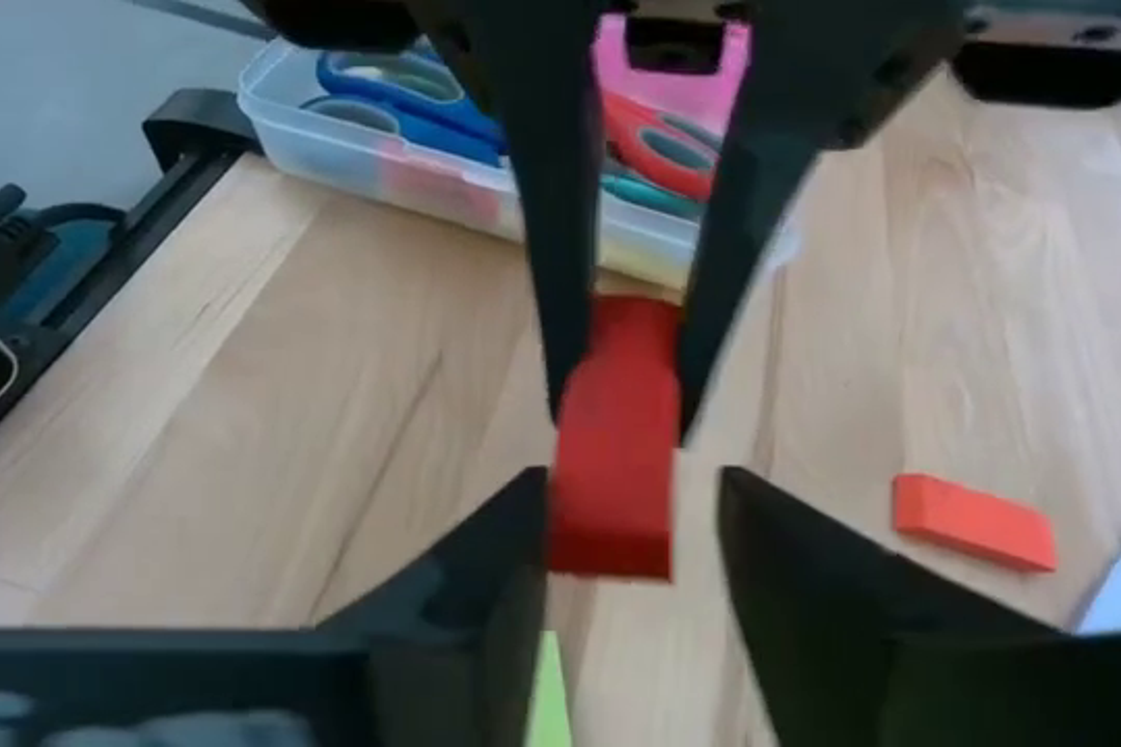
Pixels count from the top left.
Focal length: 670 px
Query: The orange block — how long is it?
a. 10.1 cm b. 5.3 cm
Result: b.
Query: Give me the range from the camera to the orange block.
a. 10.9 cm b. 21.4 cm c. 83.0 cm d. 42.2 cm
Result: b.
